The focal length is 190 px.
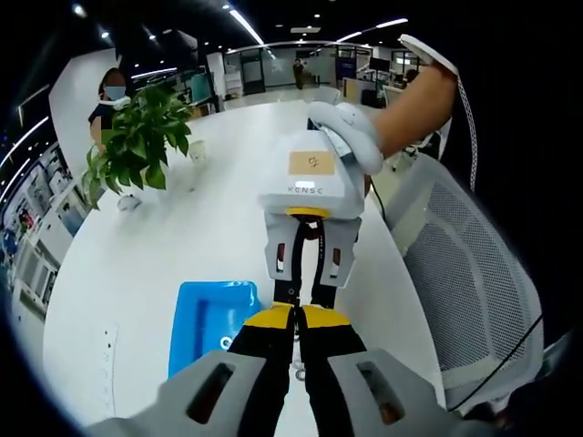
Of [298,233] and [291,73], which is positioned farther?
[291,73]

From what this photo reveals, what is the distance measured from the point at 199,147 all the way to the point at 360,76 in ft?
18.767

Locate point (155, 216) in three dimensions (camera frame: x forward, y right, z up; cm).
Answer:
(44.3, -40.2, 0.8)

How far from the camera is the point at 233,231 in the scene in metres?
0.386

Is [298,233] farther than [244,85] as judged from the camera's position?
No

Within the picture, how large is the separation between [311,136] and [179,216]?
0.450 meters

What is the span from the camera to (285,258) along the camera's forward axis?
17.3 centimetres

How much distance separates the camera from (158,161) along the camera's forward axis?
37.7 centimetres

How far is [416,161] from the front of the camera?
30.7cm

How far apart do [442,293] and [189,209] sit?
0.590 meters

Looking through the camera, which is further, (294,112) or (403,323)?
(294,112)

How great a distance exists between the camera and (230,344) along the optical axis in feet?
0.729

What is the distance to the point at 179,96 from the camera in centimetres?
42.6

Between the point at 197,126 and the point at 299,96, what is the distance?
4.051 meters

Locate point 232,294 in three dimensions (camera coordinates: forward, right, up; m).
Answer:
(0.257, -0.093, -0.111)

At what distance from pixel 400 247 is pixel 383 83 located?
18.489ft

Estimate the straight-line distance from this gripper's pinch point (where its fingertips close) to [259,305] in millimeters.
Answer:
175

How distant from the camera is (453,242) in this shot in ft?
0.804

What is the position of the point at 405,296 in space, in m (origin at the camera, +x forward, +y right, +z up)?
(0.258, 0.179, -0.126)

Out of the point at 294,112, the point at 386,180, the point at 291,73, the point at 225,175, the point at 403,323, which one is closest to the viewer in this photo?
the point at 403,323

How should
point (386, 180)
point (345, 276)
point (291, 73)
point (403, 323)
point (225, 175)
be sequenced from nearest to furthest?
point (345, 276) < point (403, 323) < point (225, 175) < point (386, 180) < point (291, 73)

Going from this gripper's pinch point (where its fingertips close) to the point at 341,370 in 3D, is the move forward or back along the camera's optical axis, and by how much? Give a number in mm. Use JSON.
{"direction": "back", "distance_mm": 70}

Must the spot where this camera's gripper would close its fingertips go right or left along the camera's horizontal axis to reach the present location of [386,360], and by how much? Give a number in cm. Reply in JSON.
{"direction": "right", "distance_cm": 2.7}

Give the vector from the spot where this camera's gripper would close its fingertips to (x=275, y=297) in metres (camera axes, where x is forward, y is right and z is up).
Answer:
(0.055, -0.023, -0.015)

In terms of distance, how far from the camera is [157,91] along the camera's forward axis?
1.072ft

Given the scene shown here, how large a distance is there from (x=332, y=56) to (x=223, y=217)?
695.2 centimetres

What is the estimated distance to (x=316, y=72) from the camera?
5059 millimetres
